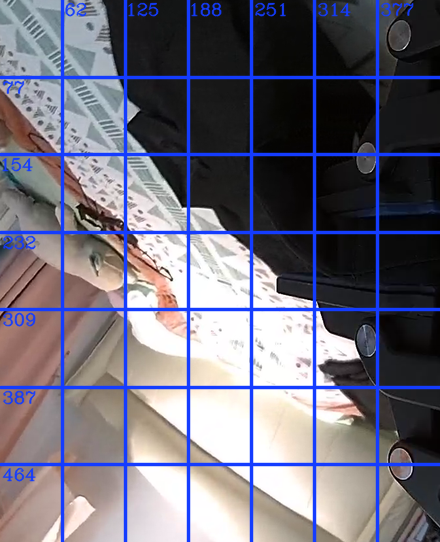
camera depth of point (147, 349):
1.92 m
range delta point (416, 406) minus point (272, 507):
-1.15 m
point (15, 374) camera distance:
1.80 m
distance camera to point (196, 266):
1.03 m
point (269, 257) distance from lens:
0.69 m
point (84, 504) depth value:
1.45 m
